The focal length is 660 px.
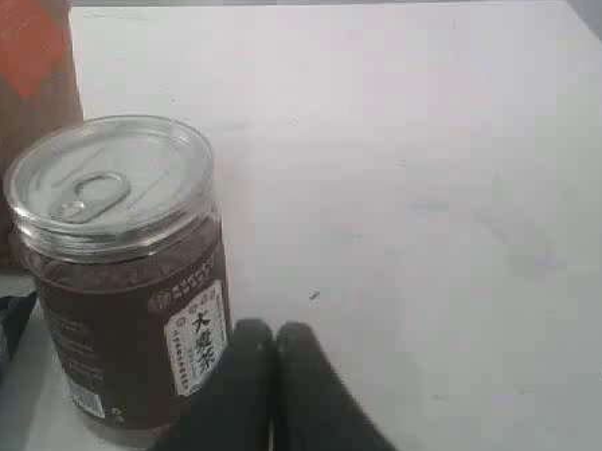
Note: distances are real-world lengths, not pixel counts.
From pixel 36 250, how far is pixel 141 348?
0.174ft

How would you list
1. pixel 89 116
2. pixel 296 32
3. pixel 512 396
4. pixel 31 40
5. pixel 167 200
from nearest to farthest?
1. pixel 167 200
2. pixel 512 396
3. pixel 31 40
4. pixel 89 116
5. pixel 296 32

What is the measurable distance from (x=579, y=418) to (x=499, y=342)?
0.049 m

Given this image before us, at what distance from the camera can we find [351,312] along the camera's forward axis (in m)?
0.349

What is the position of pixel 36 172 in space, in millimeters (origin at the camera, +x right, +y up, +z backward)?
(-97, 19, -239)

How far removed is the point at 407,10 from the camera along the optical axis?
0.695m

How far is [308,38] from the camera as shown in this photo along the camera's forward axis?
2.104 feet

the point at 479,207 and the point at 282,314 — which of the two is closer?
the point at 282,314

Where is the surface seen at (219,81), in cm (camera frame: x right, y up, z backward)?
(-7.1, 12.6, -56.9)

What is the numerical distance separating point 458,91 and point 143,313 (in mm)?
385

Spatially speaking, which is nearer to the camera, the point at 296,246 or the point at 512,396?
the point at 512,396

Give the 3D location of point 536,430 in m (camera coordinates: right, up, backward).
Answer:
(0.100, -0.087, -0.293)

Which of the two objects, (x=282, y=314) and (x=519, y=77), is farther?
(x=519, y=77)

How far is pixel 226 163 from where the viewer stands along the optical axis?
0.464 m

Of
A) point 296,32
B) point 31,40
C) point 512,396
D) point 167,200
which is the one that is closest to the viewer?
point 167,200

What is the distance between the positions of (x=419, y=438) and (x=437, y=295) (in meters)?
0.089

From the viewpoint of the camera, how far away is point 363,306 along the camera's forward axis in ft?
1.155

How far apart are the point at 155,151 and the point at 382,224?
0.190 meters

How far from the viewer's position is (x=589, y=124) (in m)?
0.496

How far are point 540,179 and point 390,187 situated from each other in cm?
9.8

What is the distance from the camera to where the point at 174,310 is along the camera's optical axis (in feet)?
0.798

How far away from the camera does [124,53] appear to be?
62.2 centimetres

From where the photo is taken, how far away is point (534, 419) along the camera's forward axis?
0.974 feet
